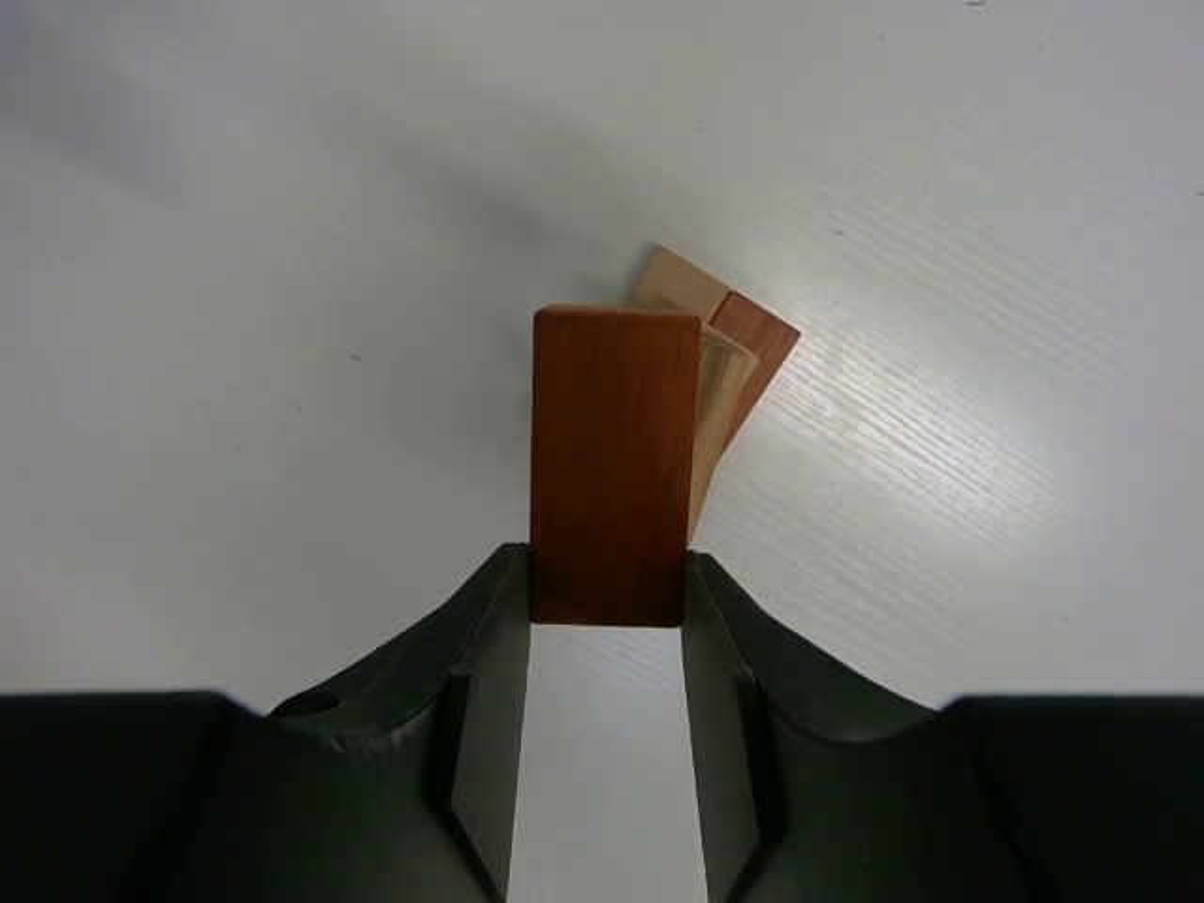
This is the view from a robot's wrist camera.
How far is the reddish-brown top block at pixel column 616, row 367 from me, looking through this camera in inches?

5.1 inches

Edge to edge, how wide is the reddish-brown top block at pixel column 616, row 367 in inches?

1.1 inches

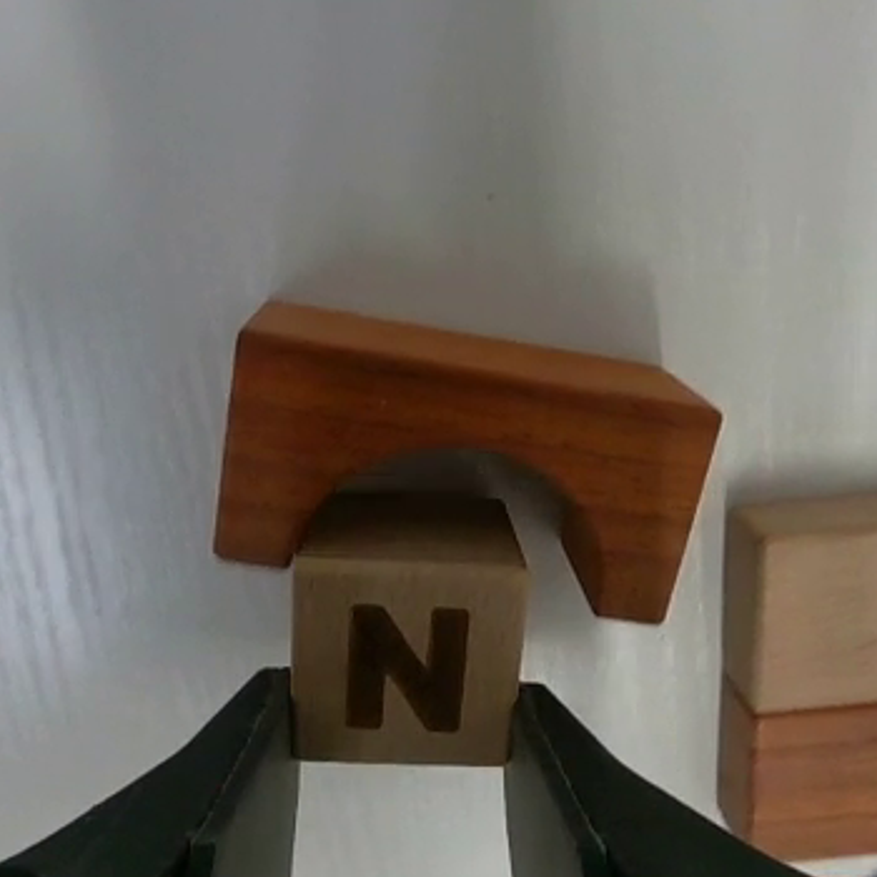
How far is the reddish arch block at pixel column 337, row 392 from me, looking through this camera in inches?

4.7 inches

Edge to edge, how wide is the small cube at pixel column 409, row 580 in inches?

1.1 inches

